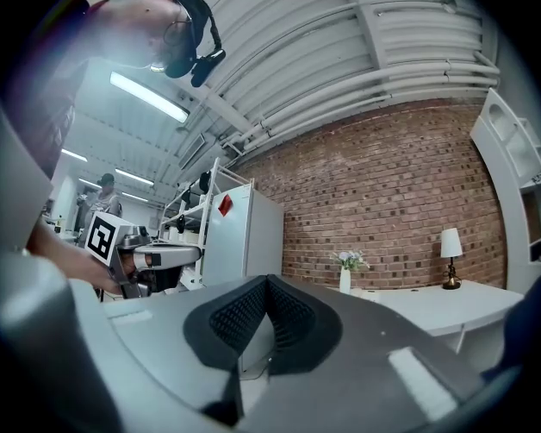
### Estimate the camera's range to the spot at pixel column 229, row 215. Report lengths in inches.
approximately 39.5 inches

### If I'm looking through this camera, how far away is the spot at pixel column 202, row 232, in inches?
approximately 45.7 inches

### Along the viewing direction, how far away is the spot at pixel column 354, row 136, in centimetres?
approximately 110.9 centimetres

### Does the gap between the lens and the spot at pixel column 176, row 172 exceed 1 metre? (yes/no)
yes

